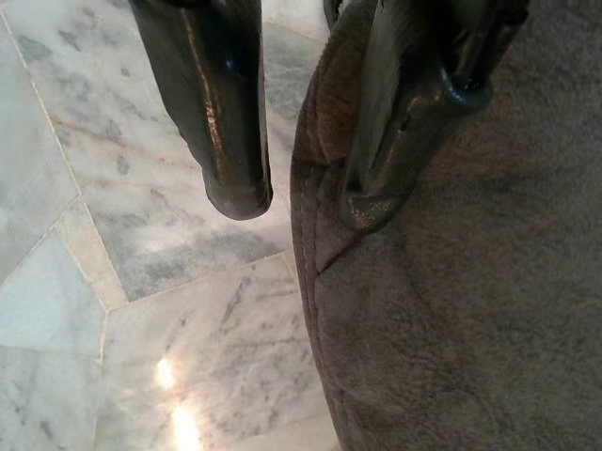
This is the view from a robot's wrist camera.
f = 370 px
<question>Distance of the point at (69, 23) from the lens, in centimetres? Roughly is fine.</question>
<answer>57</answer>
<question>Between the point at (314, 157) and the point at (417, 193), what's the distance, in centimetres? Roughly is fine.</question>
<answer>3</answer>
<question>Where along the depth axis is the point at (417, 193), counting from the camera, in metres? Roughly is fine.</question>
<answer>0.09</answer>
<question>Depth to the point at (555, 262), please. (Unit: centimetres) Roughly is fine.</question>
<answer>8</answer>
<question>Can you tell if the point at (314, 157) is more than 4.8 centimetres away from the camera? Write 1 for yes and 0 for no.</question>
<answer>1</answer>
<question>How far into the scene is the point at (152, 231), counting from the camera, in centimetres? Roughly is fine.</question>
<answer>63</answer>
